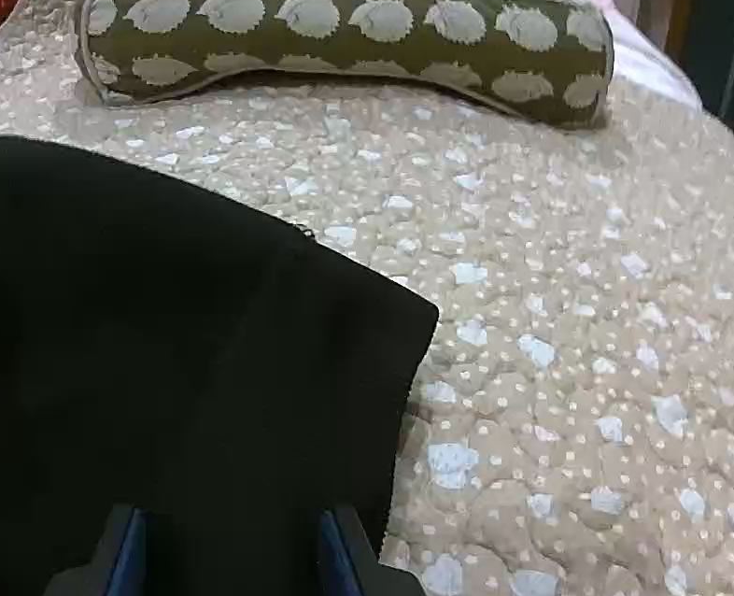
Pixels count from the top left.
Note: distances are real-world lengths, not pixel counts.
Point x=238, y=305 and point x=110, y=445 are 0.050m apart.
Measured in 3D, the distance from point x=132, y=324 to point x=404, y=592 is 0.101m.
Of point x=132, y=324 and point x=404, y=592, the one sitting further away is point x=132, y=324.
